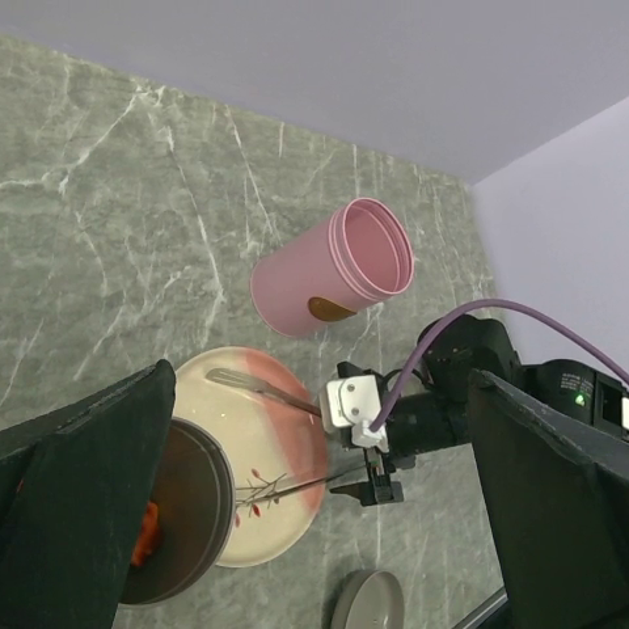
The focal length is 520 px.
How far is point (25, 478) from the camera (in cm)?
8.0
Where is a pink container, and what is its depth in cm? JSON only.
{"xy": [350, 262], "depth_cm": 48.5}
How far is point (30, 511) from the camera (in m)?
0.082
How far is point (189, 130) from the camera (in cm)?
60.1
